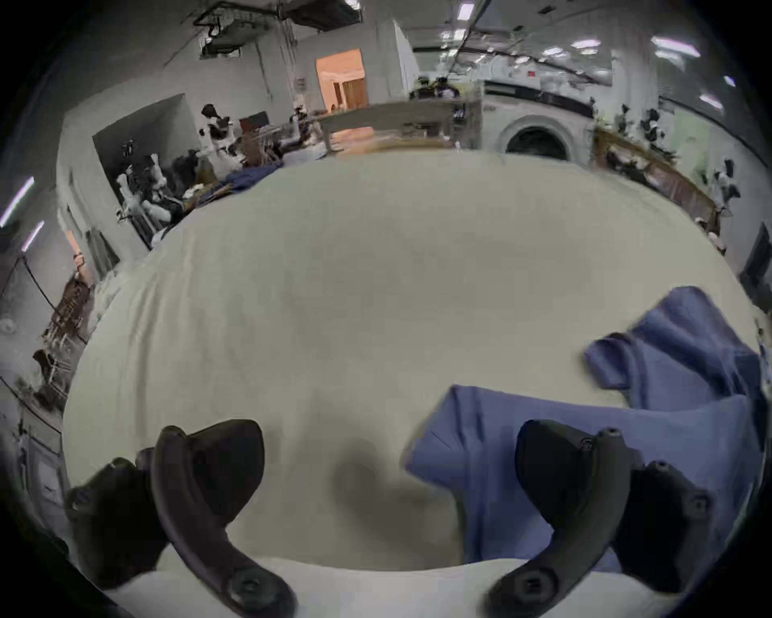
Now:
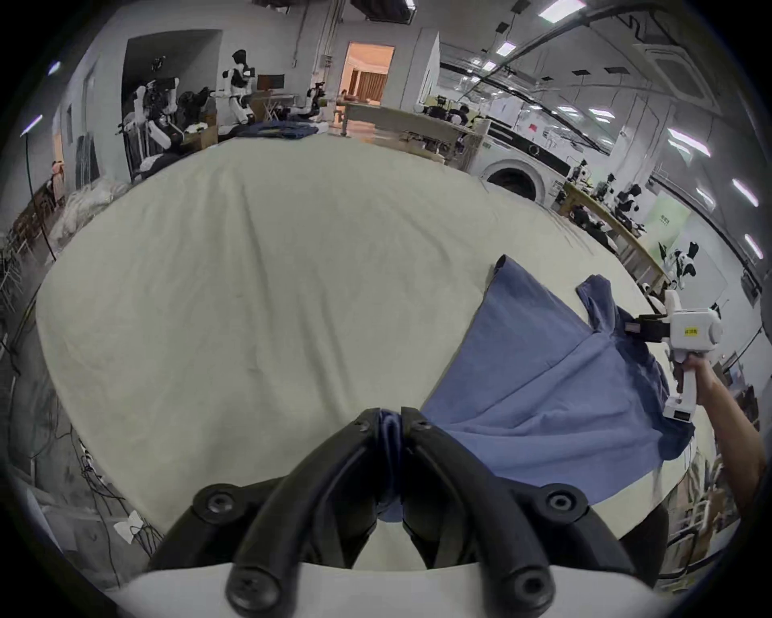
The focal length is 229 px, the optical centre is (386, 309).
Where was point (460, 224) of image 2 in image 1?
[476, 287]
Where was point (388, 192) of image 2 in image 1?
[326, 253]
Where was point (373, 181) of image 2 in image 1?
[310, 234]
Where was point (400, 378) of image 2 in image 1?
out of view
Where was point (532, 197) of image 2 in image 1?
[564, 155]
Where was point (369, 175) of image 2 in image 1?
[308, 222]
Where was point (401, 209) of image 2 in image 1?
[337, 300]
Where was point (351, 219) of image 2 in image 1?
[235, 379]
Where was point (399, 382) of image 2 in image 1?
out of view
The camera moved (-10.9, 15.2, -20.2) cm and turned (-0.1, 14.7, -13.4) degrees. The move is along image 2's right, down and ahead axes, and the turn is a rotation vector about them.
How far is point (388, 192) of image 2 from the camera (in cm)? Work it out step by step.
In image 1: (326, 253)
Lens distortion: too large to triangulate
Depth ≈ 41.5 cm
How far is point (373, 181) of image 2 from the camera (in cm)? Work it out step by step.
In image 1: (310, 234)
Lens distortion: too large to triangulate
Depth ≈ 44.2 cm
